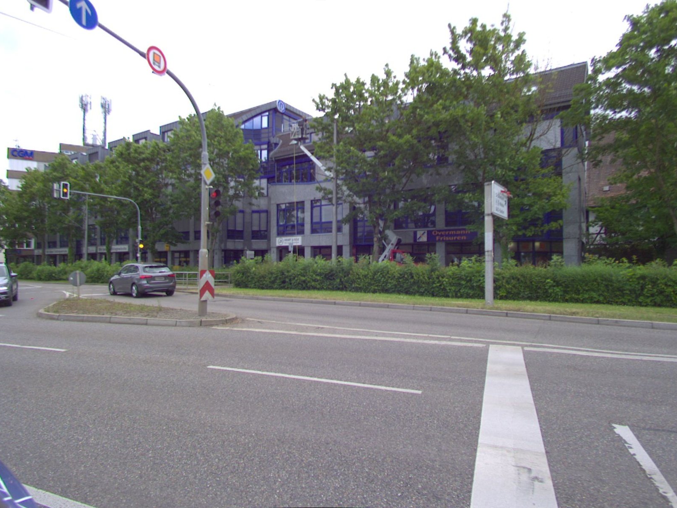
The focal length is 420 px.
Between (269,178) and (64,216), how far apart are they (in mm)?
27070

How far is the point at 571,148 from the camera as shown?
20731 millimetres

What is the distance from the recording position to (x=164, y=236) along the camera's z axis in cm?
3765

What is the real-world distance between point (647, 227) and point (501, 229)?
39.8ft

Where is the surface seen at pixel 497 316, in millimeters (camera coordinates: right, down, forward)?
(4025, 1534, 10833)

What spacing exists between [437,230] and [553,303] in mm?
15541

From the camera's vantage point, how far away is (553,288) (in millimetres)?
15319

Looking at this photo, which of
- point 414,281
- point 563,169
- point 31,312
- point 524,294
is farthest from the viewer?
point 563,169

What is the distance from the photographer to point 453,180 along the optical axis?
1111 inches

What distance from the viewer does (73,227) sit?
1881 inches

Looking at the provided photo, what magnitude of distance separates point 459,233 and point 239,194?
19.2m

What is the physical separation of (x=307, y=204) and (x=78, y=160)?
42.8 meters

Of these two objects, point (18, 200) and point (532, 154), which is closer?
point (532, 154)

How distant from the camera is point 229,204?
1441 inches

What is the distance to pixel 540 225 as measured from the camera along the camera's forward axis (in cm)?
2590

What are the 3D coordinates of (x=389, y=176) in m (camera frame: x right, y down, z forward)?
(2.91, -4.27, 24.16)

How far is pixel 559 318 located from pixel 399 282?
8737 mm

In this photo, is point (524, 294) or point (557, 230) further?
point (557, 230)

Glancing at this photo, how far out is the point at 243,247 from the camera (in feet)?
139

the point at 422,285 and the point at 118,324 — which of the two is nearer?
the point at 118,324

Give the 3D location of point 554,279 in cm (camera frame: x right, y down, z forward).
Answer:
(771, 89, 1543)

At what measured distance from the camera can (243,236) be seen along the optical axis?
42.4 meters

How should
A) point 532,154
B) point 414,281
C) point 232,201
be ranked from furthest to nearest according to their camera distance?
point 232,201 > point 532,154 > point 414,281
